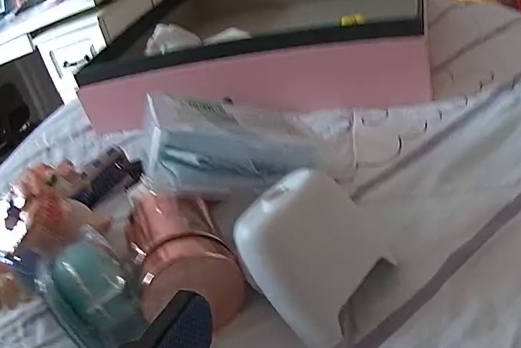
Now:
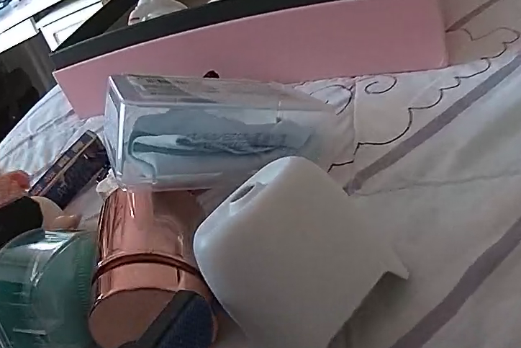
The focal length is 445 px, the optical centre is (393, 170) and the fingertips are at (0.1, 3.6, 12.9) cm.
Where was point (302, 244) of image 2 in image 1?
[321, 232]
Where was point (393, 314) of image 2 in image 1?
[386, 292]
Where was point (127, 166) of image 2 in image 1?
[158, 173]
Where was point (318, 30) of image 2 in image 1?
[320, 68]
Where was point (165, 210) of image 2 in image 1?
[189, 213]
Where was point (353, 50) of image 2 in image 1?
[351, 86]
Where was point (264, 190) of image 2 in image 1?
[289, 193]
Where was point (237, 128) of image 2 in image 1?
[247, 152]
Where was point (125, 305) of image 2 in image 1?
[170, 282]
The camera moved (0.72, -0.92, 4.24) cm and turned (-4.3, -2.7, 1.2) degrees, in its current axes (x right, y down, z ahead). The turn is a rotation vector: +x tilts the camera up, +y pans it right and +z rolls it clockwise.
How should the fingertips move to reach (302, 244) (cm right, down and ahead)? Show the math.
Same point in image 1: (321, 232)
Lens distortion: small
Without the rotation = (321, 232) rotated by (4.3, 2.7, -1.2) degrees = (344, 199)
Parallax in y = 199 - 244 = -45 px
Pixels from centre = 199 - 170 = 29 px
Depth = (focal length × move down - pixels from centre × move ahead) / parallax = (445 × (-0.92) - 29 × 4.24) / (-45) = (-409.4 - 122.96) / (-45) = -532.36 / (-45) = 11.8 cm
Right of the camera = (x - centre x) × depth / focal length = (302 - 393) × 11.8 / 445 = -2.4 cm
Down from the camera = (y - centre y) × depth / focal length = (244 - 170) × 11.8 / 445 = 2.0 cm
Offset = (right, down, depth) - fingertips = (-2.4, 2.0, 11.8) - (0.1, 3.6, 12.9) = (-2.5, -1.6, -1.1) cm
Between the fingers? no
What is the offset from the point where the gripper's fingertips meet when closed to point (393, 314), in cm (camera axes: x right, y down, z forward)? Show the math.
Same point in image 1: (386, 292)
Lens distortion: small
Without the rotation = (386, 292) rotated by (4.3, 2.7, -1.2) degrees = (409, 257)
Parallax in y = 257 - 314 = -57 px
Pixels from centre = 257 - 170 = 87 px
Depth = (focal length × move down - pixels from centre × move ahead) / parallax = (445 × (-0.92) - 87 × 4.24) / (-57) = (-409.4 - 368.88) / (-57) = -778.28 / (-57) = 13.7 cm
Right of the camera ≈ 0.0 cm
Down from the camera ≈ 4.6 cm
Offset = (right, down, depth) - fingertips = (0.0, 4.6, 13.7) - (0.1, 3.6, 12.9) = (-0.1, 1.0, 0.8) cm
Between the fingers? maybe
